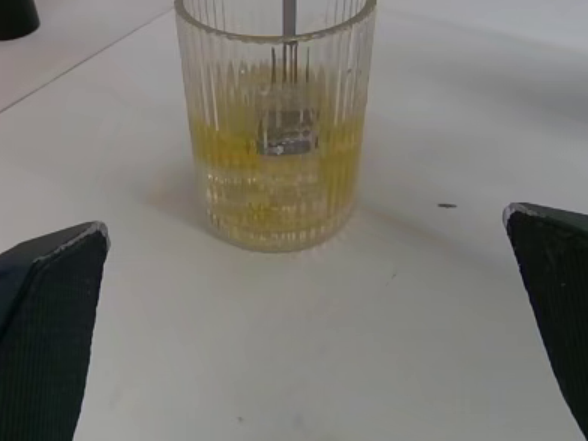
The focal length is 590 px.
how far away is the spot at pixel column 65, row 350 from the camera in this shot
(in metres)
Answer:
0.078m
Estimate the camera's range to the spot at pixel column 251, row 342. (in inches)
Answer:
8.3in
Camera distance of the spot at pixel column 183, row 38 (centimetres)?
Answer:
18.8cm
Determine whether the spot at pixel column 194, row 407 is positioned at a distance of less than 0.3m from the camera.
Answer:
Yes
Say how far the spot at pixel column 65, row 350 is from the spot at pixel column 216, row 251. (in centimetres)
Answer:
16.1cm
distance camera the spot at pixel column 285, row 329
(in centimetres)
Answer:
21.4cm
